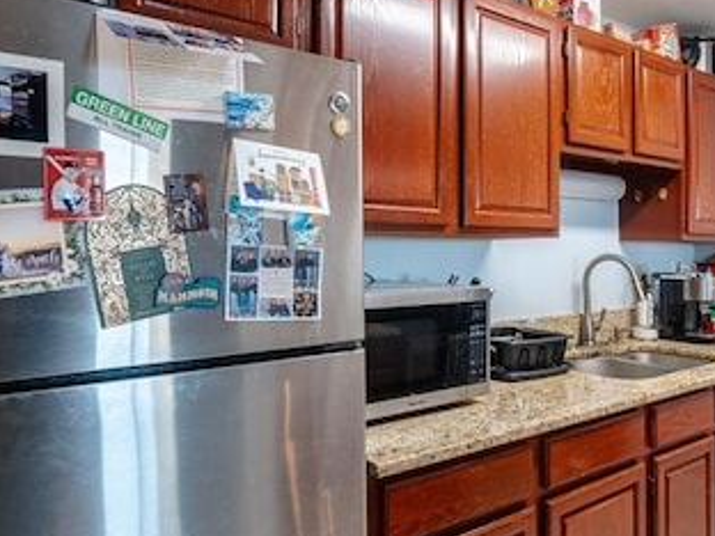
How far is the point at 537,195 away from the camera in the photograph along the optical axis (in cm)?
191

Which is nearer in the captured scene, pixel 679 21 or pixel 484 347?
pixel 484 347

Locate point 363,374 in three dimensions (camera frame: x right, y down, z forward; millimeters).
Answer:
(11, 191, 1082)

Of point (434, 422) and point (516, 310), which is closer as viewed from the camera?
point (434, 422)

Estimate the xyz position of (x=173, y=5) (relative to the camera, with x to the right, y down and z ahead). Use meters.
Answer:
(-0.40, -0.57, 1.24)

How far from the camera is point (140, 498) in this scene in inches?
33.2

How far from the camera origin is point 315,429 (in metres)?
1.01

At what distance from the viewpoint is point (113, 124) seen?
2.61 feet

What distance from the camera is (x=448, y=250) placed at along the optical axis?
2.12 meters

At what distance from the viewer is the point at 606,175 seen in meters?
2.52

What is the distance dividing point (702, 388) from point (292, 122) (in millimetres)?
1731

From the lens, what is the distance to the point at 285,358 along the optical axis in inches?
38.5

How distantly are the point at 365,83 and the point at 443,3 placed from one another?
1.31 ft

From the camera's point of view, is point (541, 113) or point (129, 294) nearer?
point (129, 294)

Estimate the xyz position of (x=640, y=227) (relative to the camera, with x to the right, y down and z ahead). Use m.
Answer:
(1.34, -0.20, 2.74)

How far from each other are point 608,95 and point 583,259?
78 centimetres

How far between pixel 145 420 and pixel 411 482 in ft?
2.11

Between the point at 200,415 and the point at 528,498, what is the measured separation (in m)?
0.97

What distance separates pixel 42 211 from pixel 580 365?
6.98ft

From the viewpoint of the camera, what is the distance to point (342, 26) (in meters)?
1.46

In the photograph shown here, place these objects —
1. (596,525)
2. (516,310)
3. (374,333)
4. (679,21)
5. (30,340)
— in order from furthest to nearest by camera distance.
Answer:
(679,21), (516,310), (596,525), (374,333), (30,340)

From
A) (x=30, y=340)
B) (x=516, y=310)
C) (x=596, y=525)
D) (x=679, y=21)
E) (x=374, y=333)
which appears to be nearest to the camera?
(x=30, y=340)

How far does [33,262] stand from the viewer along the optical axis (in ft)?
2.47
